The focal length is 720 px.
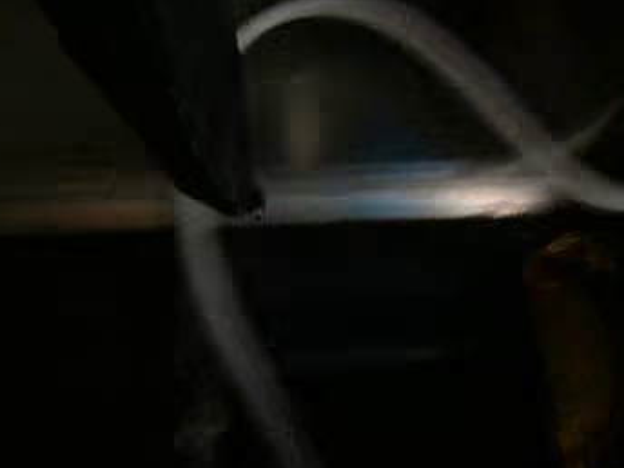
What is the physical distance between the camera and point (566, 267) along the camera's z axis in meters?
0.496

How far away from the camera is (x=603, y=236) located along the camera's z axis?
1.618ft

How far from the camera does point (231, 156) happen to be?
0.099 metres

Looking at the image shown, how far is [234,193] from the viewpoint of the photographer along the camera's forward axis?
105 millimetres

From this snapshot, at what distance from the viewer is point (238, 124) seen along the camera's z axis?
0.102 metres

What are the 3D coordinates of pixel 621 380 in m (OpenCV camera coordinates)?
(0.210, 0.099, 0.463)

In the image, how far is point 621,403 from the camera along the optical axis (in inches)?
17.88

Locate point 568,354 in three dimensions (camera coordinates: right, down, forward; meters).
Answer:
(0.178, 0.083, 0.480)

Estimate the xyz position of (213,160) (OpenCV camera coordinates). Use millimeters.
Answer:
(-12, -9, 95)

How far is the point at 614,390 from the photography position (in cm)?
46.0

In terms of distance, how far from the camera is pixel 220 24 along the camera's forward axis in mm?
89

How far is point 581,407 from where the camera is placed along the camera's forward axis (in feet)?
1.522
